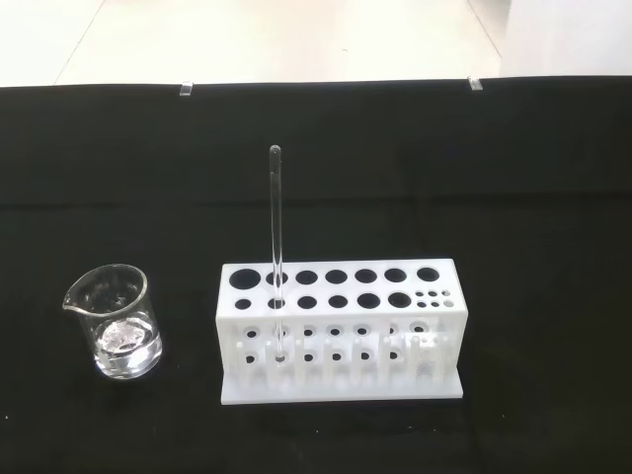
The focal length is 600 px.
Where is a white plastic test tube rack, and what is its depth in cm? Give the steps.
Pixel: (373, 330)
Endpoints: (218, 334), (463, 328)
Size in the image = √((463 − 218)² + (334 − 328)²) = 245 px
True size ≈ 22.5 cm
Depth = focal length × true size / size in the image = 600 × 22.5 / 245 = 55.1 cm
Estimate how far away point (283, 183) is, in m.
0.84
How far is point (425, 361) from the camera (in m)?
0.58
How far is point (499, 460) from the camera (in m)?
0.53
